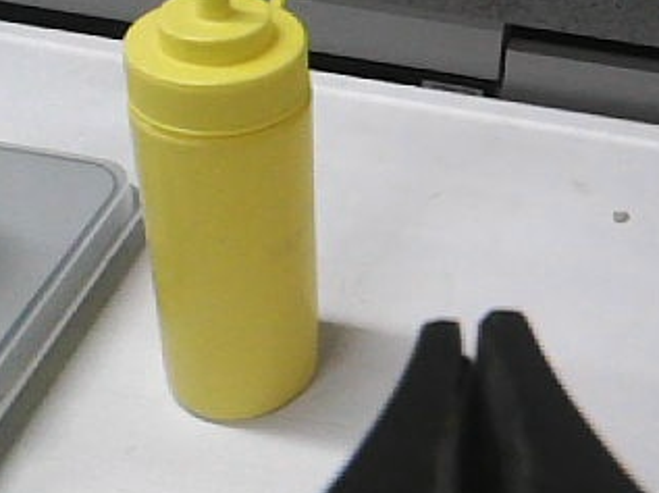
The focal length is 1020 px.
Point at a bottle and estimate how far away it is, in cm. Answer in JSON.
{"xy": [217, 57], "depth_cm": 32.6}
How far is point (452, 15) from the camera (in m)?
0.602
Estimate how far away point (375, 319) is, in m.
0.462
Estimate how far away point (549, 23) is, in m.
0.576
